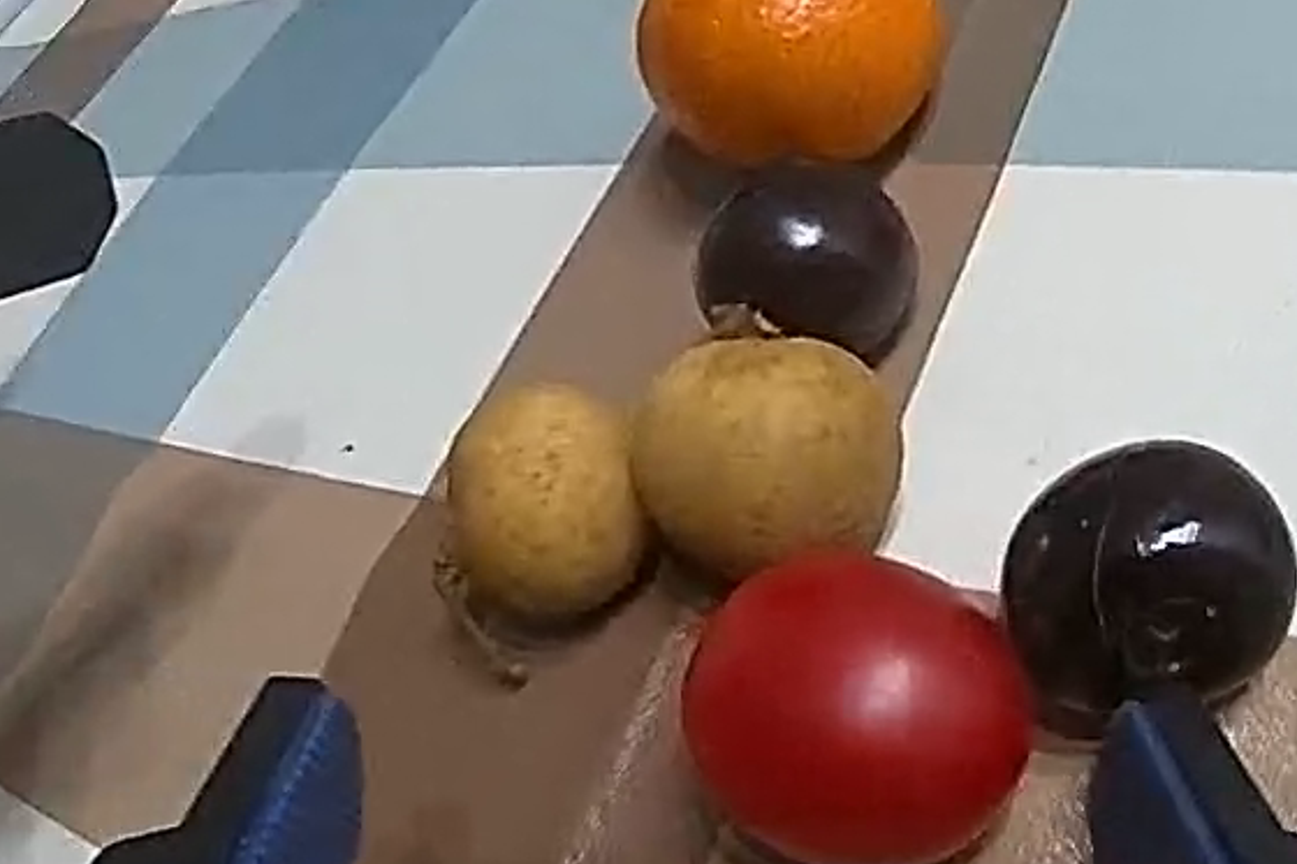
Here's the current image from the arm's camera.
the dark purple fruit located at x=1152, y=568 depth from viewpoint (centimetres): 11.8
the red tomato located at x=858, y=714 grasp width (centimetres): 3.1
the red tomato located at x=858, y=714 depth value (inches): 4.6
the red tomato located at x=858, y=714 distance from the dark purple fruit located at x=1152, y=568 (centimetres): 2.8
